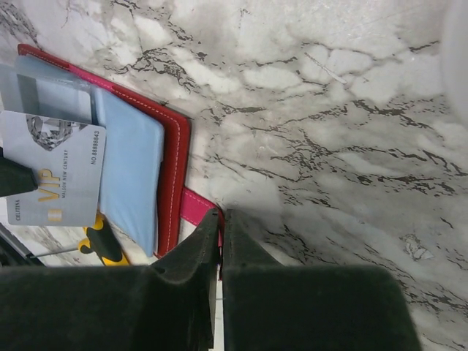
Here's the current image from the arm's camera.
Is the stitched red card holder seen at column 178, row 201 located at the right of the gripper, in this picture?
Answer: no
